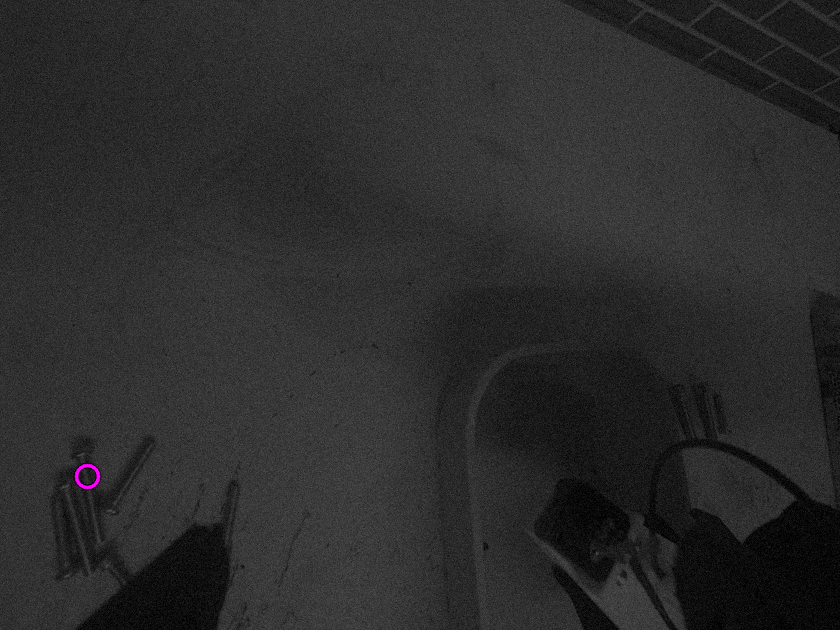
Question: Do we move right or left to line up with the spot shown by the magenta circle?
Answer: Horizontally, the spot shown by the magenta circle is offset from the gripper to the left.

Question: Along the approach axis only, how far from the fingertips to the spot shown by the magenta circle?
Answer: The approach-axis offset between the TCP and the spot shown by the magenta circle is 0.101 metres.

